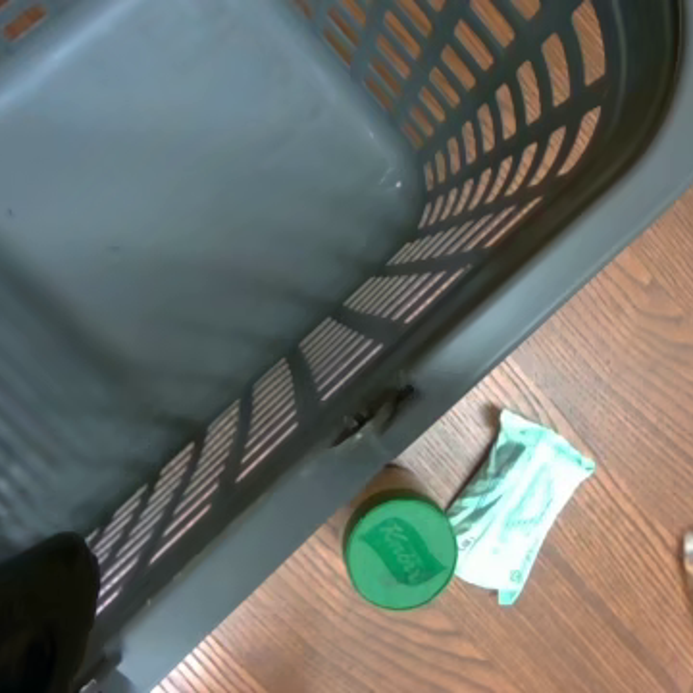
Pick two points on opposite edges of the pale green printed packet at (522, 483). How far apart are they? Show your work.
Real size ≈ 12.2 cm
Edges: (465, 580), (554, 431)
Size in pixels = sqrt((554 - 465)^2 + (580 - 431)^2) = 174 px
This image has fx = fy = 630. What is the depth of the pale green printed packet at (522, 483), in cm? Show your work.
Distance = focal length * real size / size in pixels = 630 * 12.2 / 174 = 44.2 cm
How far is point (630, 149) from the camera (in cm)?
17.6
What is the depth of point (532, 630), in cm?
46.6
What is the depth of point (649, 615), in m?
0.48
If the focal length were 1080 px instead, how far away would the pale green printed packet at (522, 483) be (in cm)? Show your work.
Distance = focal length * real size / size in pixels = 1080 * 12.2 / 174 = 75.7 cm
